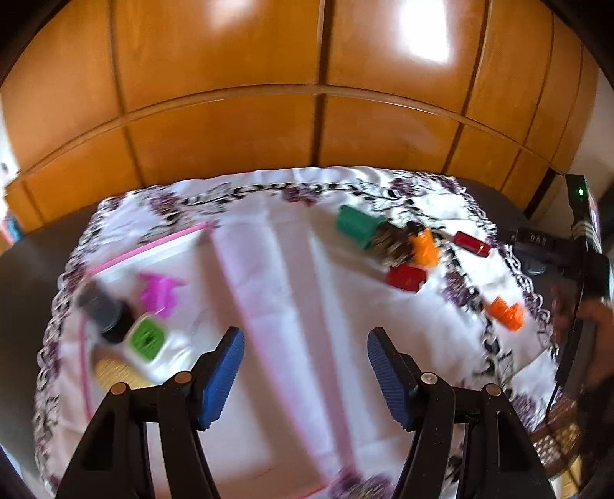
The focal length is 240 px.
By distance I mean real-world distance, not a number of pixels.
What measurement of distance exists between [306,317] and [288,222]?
14.6cm

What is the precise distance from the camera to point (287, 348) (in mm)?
216

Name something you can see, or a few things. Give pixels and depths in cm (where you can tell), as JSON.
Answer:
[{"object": "pink-edged clear bag", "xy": [145, 245]}, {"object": "white-and-green block", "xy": [147, 341], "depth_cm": 15.9}, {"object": "orange block", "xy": [507, 312]}, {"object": "white embroidered cloth", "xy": [291, 307], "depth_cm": 24.5}, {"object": "dark cylinder", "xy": [103, 309]}]

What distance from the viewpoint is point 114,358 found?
15.5cm

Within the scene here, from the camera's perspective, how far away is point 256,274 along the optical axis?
0.877 ft

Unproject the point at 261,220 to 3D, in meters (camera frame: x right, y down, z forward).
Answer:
(-0.062, -0.067, 0.323)

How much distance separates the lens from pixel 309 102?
14.46 inches

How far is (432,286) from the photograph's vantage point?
27.9 centimetres

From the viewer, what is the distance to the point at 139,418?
0.181 ft

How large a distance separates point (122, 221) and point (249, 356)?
0.325 meters

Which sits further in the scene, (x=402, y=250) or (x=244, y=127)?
(x=244, y=127)

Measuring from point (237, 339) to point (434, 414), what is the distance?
89mm

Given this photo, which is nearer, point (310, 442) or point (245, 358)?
point (310, 442)

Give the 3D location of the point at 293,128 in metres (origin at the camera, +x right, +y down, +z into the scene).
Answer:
(-0.023, -0.276, 0.407)

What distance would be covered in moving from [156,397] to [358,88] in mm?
519

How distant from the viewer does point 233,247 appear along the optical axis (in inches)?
11.39

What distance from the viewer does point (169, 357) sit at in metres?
0.157
